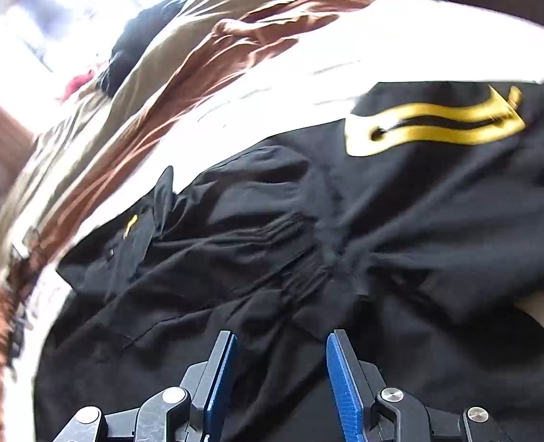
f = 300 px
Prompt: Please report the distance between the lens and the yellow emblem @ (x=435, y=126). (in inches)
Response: 8 inches

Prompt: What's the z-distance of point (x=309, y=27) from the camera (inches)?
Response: 19 inches

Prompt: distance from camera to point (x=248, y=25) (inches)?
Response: 22 inches

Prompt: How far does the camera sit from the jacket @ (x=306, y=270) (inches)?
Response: 7 inches

